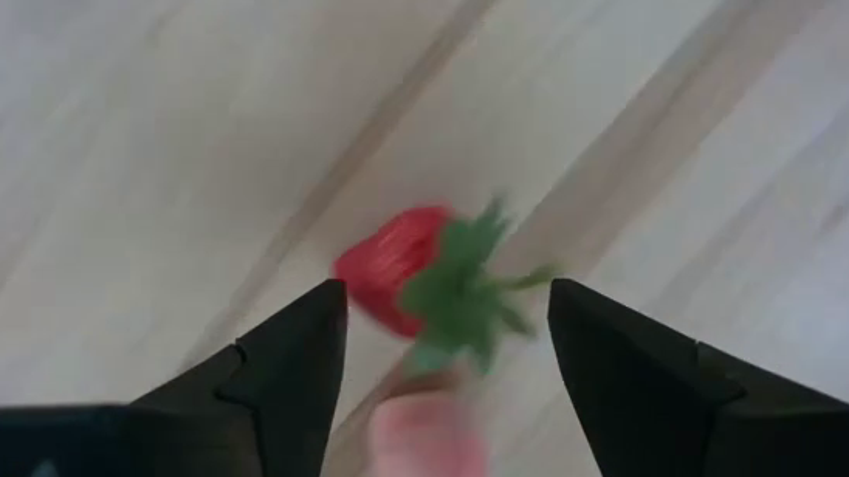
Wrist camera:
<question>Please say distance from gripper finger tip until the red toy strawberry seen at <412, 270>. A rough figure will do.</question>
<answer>Distance is 2 centimeters.</answer>
